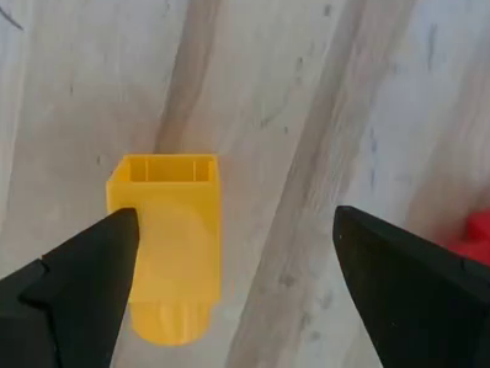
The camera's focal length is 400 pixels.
the small yellow block at 160,184 observed depth ... 4.2 in
the small yellow block at 160,184 above/below tool axis (wrist cam) ... 0.4 in up
left/right shift for the small yellow block at 160,184 ... 0.8 in left
